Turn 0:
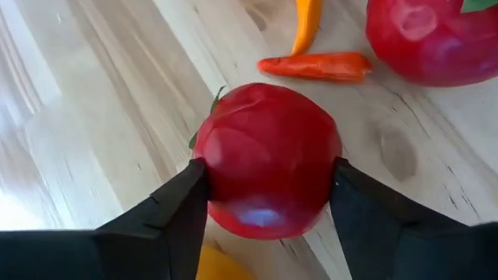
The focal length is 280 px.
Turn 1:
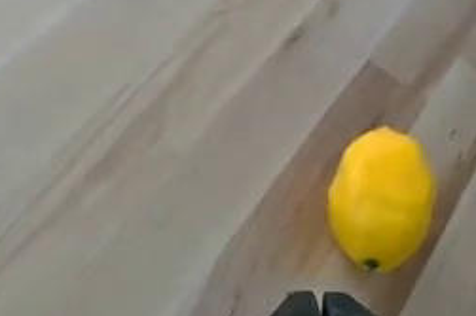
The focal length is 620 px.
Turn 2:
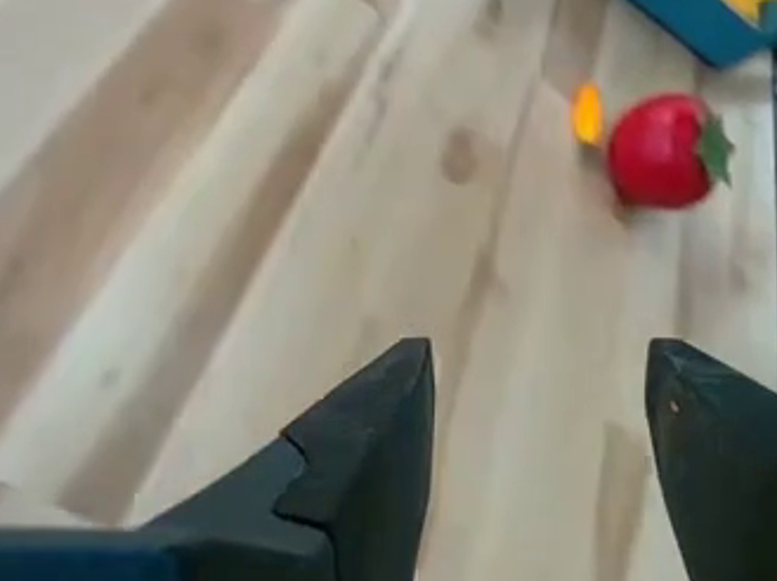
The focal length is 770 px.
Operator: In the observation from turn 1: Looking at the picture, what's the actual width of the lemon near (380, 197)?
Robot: 4.7 cm.
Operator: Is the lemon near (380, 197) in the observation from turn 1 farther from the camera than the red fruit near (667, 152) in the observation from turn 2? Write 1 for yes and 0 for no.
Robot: 0
